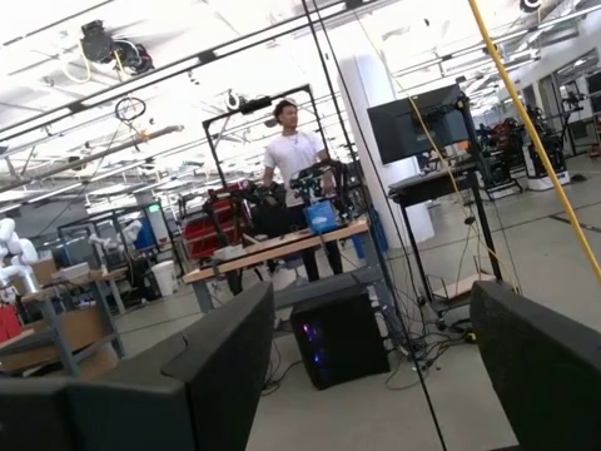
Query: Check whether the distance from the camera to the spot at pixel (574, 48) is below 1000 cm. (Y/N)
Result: Y
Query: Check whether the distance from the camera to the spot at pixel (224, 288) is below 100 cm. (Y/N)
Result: N
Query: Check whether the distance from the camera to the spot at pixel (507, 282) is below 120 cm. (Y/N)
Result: N
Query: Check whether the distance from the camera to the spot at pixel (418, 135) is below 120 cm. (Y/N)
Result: N
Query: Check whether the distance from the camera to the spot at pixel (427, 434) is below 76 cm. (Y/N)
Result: N
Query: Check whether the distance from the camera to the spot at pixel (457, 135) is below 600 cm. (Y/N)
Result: Y
